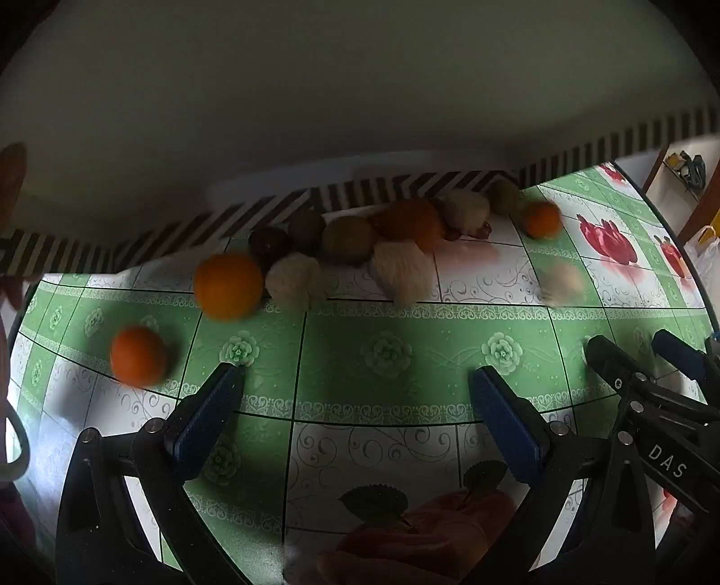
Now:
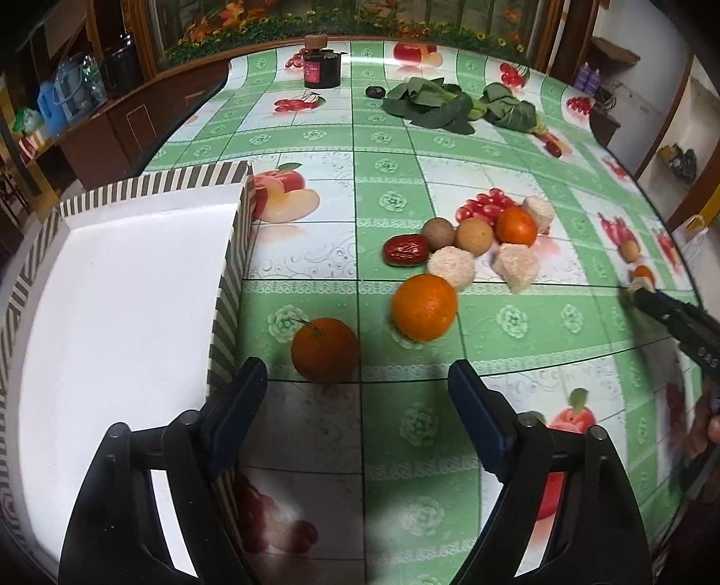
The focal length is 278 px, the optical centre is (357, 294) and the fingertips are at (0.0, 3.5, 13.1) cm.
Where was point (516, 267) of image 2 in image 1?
[395, 274]
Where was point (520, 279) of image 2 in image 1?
[399, 290]
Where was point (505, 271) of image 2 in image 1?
[380, 280]
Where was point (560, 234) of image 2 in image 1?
[509, 239]
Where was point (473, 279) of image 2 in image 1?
[329, 293]
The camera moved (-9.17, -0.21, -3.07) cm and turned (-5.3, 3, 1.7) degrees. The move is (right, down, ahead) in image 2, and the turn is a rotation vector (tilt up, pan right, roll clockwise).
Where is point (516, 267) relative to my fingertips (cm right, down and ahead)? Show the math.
In image 1: (395, 274)
Lens distortion: too large to triangulate
Estimated depth: about 15.8 cm
Right of the camera: about 10.3 cm
Down from the camera: about -1.7 cm
Offset = (right, down, depth) - fingertips = (10.3, -1.7, 15.8) - (0.0, 3.5, 13.1) = (10.3, -5.2, 2.7) cm
Would the fingertips close on that exact spot? no
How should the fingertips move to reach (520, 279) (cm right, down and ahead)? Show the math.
In image 1: (399, 290)
Lens distortion: too large to triangulate
Estimated depth: about 15.6 cm
Right of the camera: about 10.5 cm
Down from the camera: about -1.0 cm
Offset = (right, down, depth) - fingertips = (10.5, -1.0, 15.6) - (0.0, 3.5, 13.1) = (10.5, -4.5, 2.5) cm
Would the fingertips close on that exact spot? no
